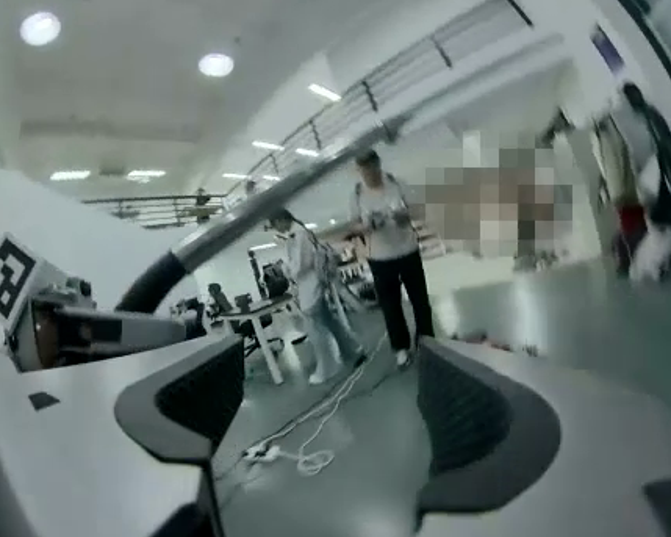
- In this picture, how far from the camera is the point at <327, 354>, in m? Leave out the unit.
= 2.259
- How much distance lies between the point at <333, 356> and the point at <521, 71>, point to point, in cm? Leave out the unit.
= 385.9
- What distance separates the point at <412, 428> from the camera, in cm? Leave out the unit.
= 119.8
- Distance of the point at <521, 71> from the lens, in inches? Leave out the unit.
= 69.8
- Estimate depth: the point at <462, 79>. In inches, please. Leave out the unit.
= 85.7
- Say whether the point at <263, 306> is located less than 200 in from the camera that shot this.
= yes
